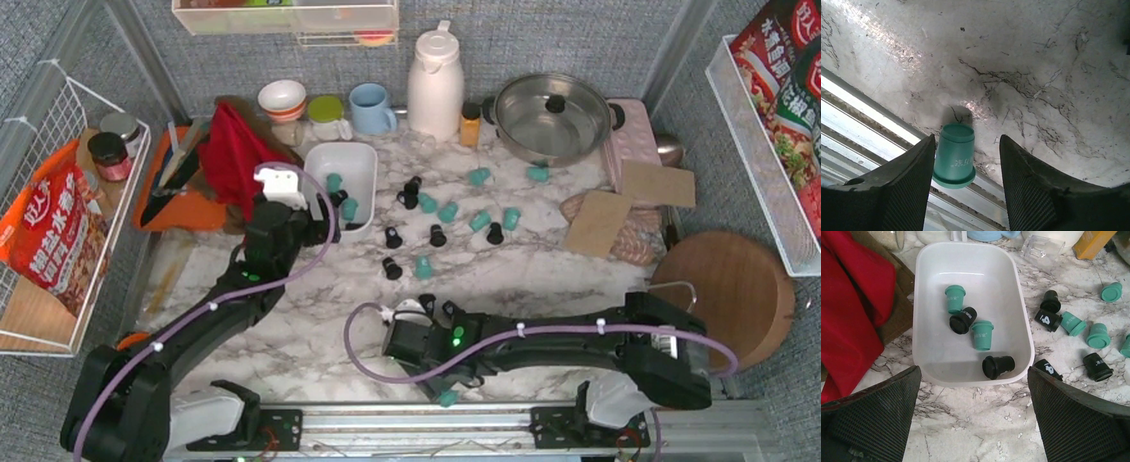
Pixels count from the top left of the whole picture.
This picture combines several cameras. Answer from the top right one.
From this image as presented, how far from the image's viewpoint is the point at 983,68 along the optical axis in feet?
0.493

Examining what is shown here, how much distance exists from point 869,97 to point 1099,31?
0.163 meters

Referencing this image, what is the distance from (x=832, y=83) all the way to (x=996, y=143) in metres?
0.132

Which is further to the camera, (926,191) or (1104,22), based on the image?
(1104,22)

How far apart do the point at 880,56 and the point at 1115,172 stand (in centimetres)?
22.9

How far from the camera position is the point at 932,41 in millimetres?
139

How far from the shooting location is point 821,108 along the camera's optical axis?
0.159 meters

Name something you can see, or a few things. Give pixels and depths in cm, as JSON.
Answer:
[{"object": "desk", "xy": [1041, 64], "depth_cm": 15.1}, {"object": "metal rail", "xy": [853, 92], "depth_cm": 15.5}]

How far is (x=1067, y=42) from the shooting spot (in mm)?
144

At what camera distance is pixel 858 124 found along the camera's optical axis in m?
0.169

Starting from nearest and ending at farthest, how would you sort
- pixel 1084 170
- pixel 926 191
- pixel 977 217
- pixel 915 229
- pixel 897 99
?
pixel 915 229 < pixel 926 191 < pixel 897 99 < pixel 1084 170 < pixel 977 217

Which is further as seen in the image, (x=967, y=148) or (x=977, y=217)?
(x=977, y=217)

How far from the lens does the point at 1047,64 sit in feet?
0.496

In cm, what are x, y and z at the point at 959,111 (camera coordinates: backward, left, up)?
(-16.7, 1.3, 0.3)

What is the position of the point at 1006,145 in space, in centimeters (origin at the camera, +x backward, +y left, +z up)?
(-12.3, -1.7, -1.7)

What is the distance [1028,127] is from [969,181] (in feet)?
0.212

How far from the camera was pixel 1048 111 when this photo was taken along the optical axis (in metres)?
0.171

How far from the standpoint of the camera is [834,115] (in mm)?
163
